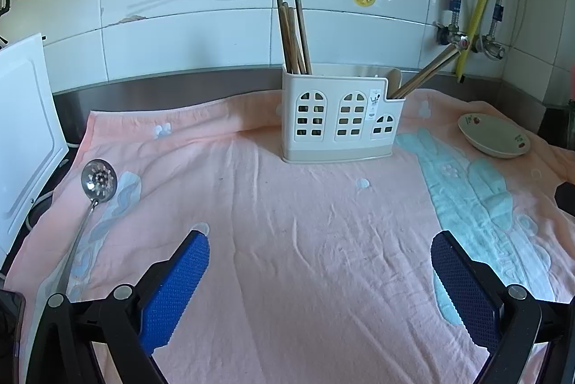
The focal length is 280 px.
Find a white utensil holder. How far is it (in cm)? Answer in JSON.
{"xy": [338, 113], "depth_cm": 39.8}
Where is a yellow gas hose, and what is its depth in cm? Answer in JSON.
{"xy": [475, 20], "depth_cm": 51.7}
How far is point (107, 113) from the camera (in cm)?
40.2
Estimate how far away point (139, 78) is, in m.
0.411
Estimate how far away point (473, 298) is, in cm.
7.1
